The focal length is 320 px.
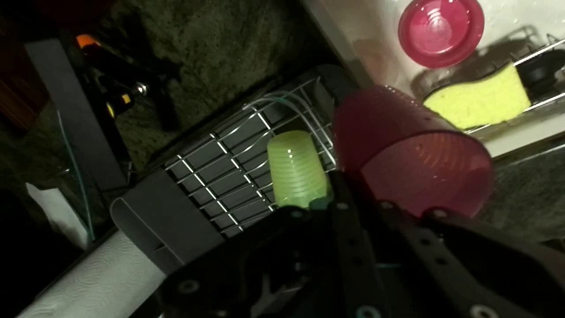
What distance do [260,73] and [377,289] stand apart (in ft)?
1.398

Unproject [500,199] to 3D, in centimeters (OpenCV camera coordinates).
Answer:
(30.0, 5.5, 45.2)

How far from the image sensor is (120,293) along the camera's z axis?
0.581 metres

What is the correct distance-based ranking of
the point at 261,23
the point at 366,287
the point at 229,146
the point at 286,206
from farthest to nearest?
1. the point at 229,146
2. the point at 261,23
3. the point at 286,206
4. the point at 366,287

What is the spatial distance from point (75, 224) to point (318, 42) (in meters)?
0.757

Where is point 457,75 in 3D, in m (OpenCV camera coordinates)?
(0.310, -0.153, 0.581)

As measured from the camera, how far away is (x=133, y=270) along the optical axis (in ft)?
2.002

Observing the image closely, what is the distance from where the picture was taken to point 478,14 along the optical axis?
0.509 meters

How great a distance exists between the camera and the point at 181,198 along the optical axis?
564mm

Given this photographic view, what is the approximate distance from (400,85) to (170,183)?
434mm

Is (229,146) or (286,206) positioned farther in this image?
(229,146)

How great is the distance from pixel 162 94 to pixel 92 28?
14.7 centimetres

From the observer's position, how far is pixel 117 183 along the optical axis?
0.356 meters

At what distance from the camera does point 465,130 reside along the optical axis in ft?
1.592

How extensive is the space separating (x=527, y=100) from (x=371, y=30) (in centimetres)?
24.9

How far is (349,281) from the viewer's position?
7.9 centimetres

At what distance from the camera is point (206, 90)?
513 millimetres

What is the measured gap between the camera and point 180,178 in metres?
0.568

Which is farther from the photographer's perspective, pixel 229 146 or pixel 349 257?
pixel 229 146

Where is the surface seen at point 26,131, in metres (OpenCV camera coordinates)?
(-0.602, -0.066, 0.755)

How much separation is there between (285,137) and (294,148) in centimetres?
1.8

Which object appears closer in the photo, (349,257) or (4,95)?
(349,257)

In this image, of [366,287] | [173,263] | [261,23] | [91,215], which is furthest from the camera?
[91,215]
